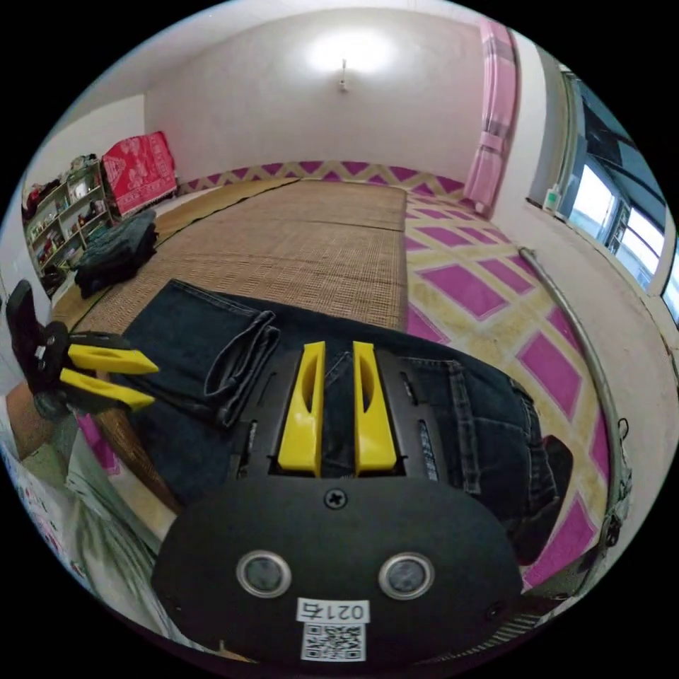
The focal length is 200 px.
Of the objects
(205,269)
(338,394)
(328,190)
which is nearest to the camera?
(338,394)

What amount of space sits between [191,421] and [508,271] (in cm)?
101.4

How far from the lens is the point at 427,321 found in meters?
0.362

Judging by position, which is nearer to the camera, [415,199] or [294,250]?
[294,250]

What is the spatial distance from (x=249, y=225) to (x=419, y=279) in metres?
0.694

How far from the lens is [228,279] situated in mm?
421

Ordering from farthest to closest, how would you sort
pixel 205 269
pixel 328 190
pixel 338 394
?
pixel 328 190, pixel 205 269, pixel 338 394

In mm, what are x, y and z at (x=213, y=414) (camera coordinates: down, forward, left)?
(90, 213, 163)

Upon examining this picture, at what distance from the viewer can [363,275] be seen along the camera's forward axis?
437mm

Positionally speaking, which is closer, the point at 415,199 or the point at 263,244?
the point at 263,244

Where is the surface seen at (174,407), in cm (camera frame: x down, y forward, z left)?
(8.9, 21.1, 23.5)

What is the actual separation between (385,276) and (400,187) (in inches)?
72.55

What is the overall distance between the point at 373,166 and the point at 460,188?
35.23 inches

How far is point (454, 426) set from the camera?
0.195 meters

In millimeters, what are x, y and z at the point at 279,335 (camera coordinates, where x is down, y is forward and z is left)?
(-12, 299, 97)

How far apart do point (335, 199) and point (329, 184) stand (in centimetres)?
66.6

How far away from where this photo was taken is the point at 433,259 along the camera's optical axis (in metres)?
0.546

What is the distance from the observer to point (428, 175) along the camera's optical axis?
141.7 centimetres

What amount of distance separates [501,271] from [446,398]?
0.667 meters

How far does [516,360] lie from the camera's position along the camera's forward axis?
1.029 feet

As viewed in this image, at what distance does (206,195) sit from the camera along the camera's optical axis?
1418 mm

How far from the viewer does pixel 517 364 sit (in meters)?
0.308
